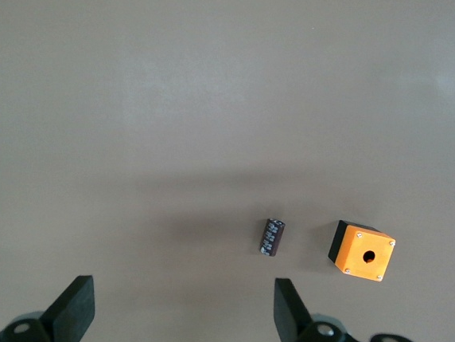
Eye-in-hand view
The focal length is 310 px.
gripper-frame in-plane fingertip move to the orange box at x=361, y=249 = right 27.2 centimeters, down 10.8 centimeters
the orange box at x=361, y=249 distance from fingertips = 44.6 centimeters
